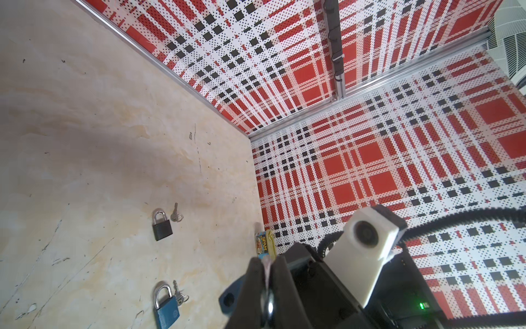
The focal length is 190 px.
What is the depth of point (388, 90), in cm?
74.5
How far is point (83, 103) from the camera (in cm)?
30.7
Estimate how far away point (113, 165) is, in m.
0.319
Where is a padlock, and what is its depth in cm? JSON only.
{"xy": [163, 226], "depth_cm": 35.6}
